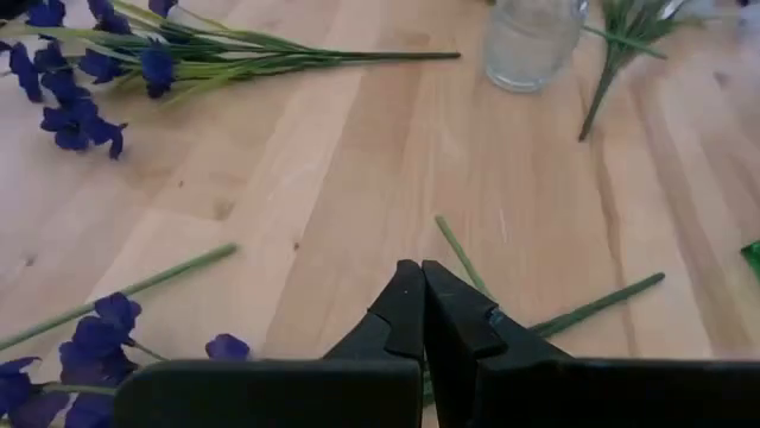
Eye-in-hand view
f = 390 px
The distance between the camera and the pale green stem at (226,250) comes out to 8 inches.
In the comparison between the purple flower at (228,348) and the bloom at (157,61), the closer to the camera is the purple flower.
